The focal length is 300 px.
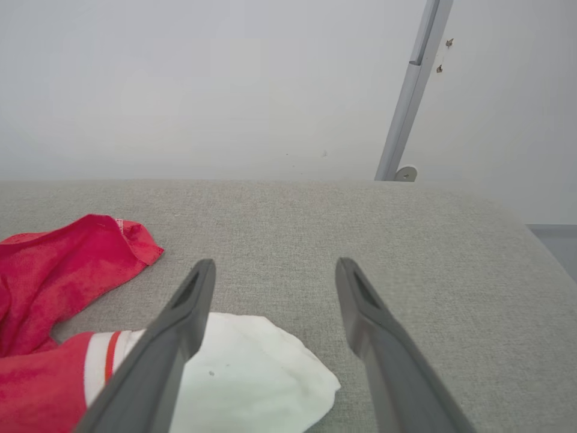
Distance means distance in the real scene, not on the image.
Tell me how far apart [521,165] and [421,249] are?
54.2 centimetres

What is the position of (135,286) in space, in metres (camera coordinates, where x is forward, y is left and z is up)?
(0.237, 0.126, -0.058)

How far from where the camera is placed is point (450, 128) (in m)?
0.590

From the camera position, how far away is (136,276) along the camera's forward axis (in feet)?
0.798

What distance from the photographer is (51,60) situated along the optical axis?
1.237 ft

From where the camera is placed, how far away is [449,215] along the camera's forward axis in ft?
1.160

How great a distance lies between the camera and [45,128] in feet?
1.430

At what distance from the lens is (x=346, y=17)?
1.313 feet

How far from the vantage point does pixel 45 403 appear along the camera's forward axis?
0.137m

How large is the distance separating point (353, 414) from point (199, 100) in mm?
433

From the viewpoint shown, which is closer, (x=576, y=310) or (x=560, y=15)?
(x=576, y=310)

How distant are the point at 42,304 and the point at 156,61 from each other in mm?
347

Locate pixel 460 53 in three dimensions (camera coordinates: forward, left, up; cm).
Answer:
(50.0, -28.1, 26.6)

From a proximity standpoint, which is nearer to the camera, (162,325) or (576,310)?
(162,325)

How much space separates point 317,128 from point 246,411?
427 millimetres

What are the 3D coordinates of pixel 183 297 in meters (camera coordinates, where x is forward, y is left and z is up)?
(0.090, 0.033, -0.025)

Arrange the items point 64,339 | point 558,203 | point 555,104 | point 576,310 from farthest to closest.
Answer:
1. point 558,203
2. point 555,104
3. point 576,310
4. point 64,339

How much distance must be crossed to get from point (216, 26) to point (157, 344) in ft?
1.395

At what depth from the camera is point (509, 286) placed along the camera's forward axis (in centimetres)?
27.8

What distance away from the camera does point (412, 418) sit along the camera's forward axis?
0.059 metres

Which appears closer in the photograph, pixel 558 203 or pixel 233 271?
pixel 233 271

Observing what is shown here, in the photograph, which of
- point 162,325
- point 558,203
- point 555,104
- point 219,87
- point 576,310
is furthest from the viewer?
point 558,203

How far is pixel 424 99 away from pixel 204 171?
0.412 m
